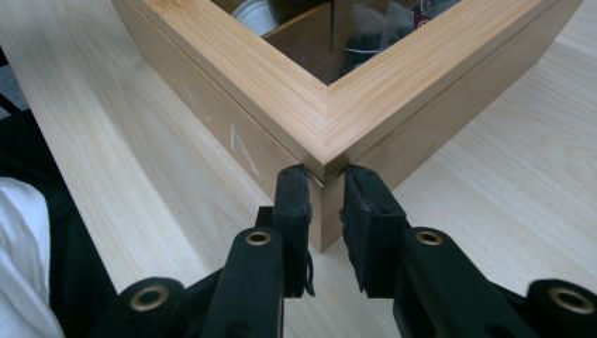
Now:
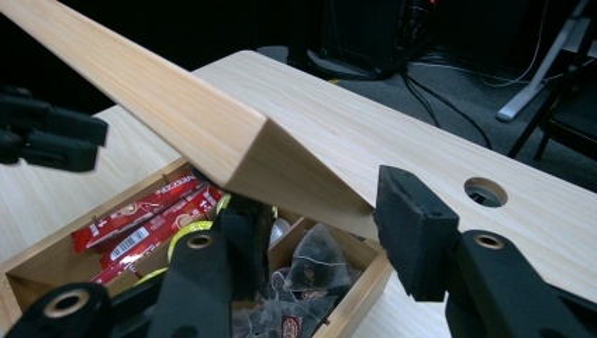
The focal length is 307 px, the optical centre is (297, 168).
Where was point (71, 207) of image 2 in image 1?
out of view
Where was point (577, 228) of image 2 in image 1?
out of view
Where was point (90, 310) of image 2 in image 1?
on the gripper
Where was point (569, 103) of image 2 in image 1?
out of view
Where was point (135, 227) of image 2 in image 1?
out of view
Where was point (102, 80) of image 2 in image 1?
moved
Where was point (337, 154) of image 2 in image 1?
out of view
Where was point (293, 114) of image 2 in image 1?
out of view
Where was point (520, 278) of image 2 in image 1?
on the gripper
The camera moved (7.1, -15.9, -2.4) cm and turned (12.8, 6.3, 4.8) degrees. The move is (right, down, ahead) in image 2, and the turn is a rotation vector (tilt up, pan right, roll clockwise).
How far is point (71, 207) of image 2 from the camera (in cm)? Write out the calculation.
In image 1: out of view, so can't triangulate
Depth by eye: about 37.4 cm
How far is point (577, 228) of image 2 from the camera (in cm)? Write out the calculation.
In image 1: out of view, so can't triangulate
Depth by eye: about 33.9 cm
